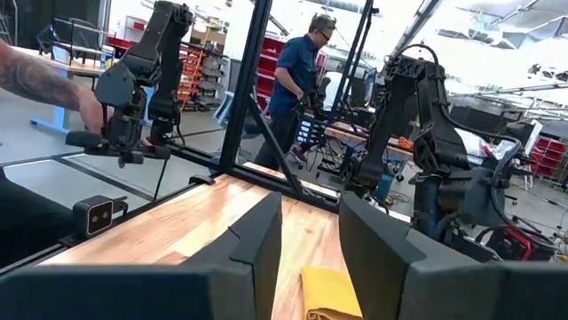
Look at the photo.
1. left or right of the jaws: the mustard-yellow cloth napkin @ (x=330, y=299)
right
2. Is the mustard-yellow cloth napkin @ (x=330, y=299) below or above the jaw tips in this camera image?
below
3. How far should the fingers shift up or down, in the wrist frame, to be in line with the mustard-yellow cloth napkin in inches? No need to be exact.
11 down
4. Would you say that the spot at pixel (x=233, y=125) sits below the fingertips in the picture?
no
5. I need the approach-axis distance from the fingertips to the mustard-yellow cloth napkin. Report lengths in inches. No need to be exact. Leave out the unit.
9
